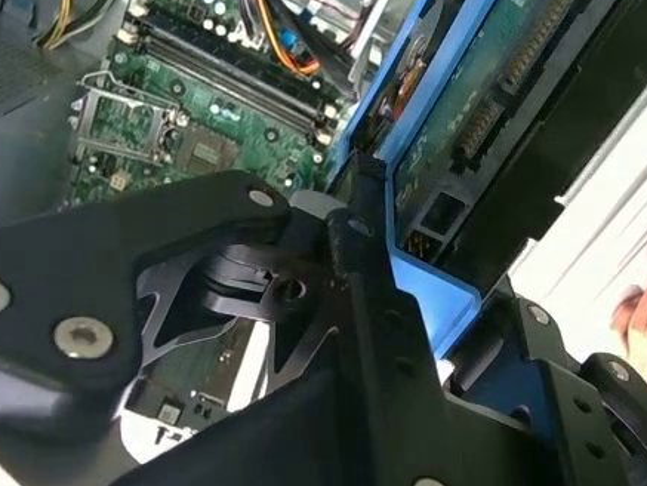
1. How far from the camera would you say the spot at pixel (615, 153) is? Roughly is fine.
Depth: 44 cm.
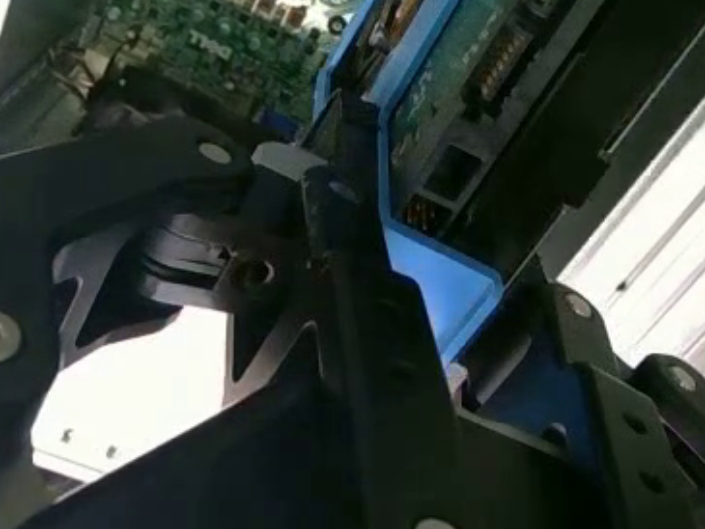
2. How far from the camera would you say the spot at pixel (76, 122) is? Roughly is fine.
Depth: 37 cm.
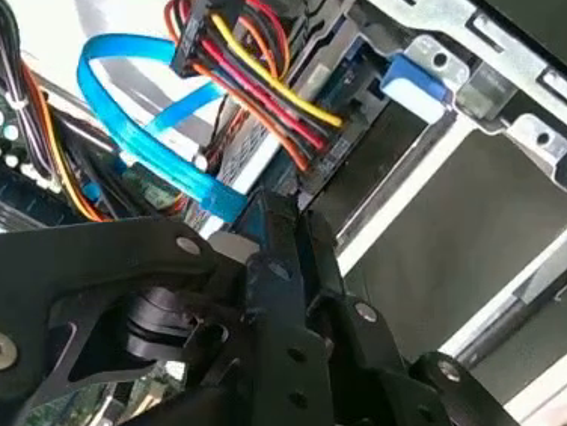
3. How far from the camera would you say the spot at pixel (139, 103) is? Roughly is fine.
Depth: 32 cm.
